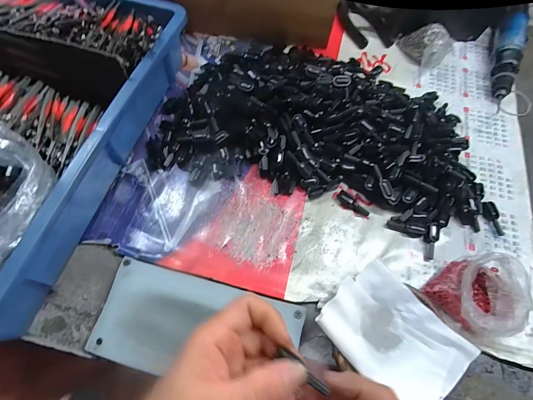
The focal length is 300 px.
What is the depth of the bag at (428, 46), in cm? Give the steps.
Endpoints: (410, 59), (443, 27)
Real size ≈ 7.2 cm
Size in pixels = √((443 - 410)² + (59 - 27)²) = 46 px
Depth = focal length × real size / size in pixels = 300 × 7.2 / 46 = 47.0 cm
